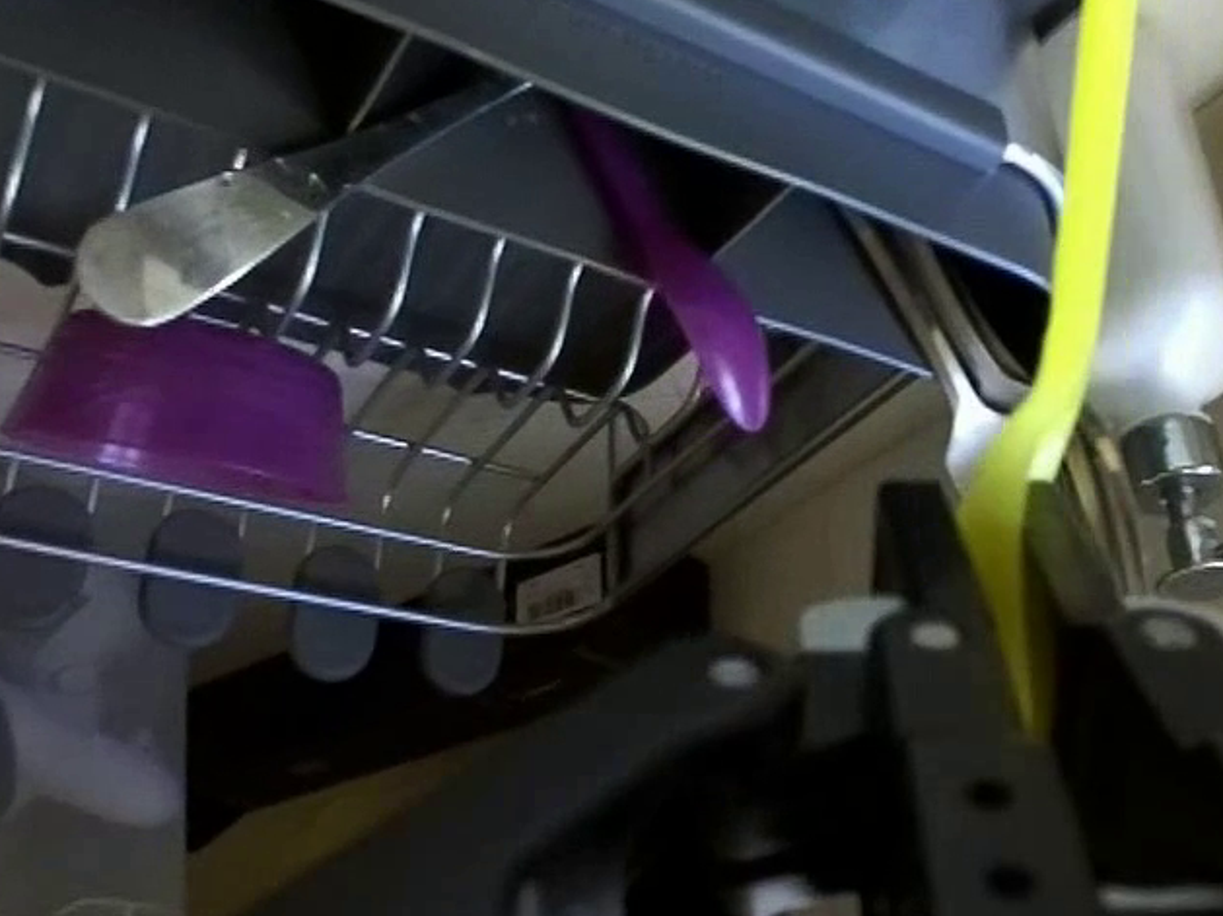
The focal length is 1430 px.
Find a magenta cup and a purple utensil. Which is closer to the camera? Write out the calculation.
Magenta cup: pixel (185, 405), depth ≈ 47.0 cm
Purple utensil: pixel (695, 288), depth ≈ 34.9 cm
Compare the depths: 34.9 < 47.0
Closer to the camera: purple utensil
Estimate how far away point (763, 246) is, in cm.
37.8
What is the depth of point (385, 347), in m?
0.559
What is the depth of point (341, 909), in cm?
9.2
